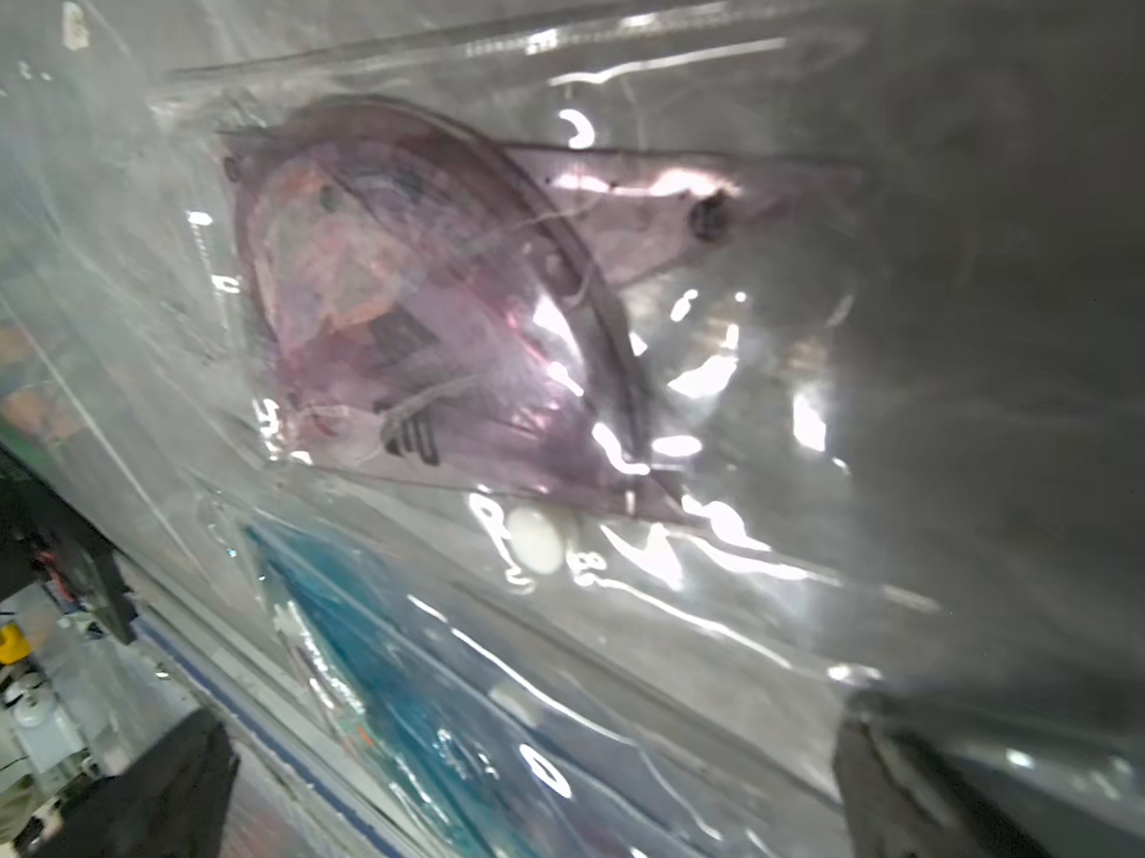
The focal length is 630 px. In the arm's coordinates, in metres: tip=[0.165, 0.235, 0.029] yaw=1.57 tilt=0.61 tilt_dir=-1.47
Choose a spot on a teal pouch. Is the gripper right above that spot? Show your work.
Teal pouch: pixel (400, 692)
Where the gripper would land: (604, 627)
Offset right in the picture: about -0.059 m
Offset up in the picture: about -0.067 m
Picture right, in the arm's axes = (cos(yaw), sin(yaw)) = (cos(1.57), sin(1.57)) = (0.001, 1.000)
Picture up, in the arm's axes = (-sin(yaw), cos(yaw)) = (-1.000, 0.001)
Move = offset right * picture right + offset up * picture up = -0.059 * (0.001, 1.000) + (-0.067) * (-1.000, 0.001) = (0.067, -0.059) m
Goal = tip + move = (0.165, 0.235) + (0.067, -0.059) = (0.232, 0.176) m
Distance to move = sqrt(0.067^2 + (-0.059)^2) = 0.089 m
Lined up (within 0.02 m)? 0.089 >= 0.02, so no
